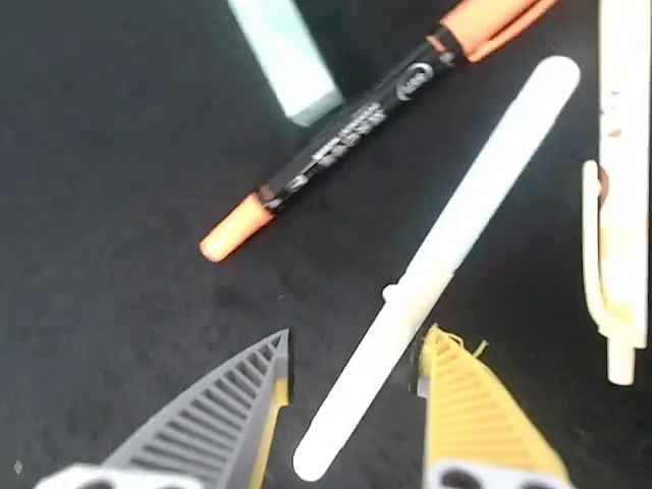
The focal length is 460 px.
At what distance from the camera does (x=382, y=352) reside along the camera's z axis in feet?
0.473

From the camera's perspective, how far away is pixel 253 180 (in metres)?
0.155

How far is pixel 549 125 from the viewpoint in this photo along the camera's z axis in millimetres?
129

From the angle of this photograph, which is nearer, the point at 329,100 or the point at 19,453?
the point at 329,100

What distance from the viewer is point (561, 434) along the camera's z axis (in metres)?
0.136

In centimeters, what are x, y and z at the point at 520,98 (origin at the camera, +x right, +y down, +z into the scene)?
(5.8, -4.0, 13.1)

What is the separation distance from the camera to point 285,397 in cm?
11.3

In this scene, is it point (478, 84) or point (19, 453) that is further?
point (19, 453)

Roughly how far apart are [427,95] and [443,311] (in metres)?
0.066

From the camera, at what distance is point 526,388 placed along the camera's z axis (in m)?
0.138

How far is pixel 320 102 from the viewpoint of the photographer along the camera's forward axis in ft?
0.478

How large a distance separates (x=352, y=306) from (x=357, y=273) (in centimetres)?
1.1

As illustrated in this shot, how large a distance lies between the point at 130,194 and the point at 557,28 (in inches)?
5.77

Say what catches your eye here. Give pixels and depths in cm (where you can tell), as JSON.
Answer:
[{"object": "white pen", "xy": [448, 246], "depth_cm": 13.8}, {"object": "cream pen", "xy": [616, 183]}, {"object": "pale green eraser", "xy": [287, 56], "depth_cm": 14.7}]

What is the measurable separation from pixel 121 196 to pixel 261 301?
6.6 centimetres

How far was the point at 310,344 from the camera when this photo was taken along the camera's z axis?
0.507 feet

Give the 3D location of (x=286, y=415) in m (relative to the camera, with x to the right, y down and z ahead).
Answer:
(-0.010, 0.061, 0.161)
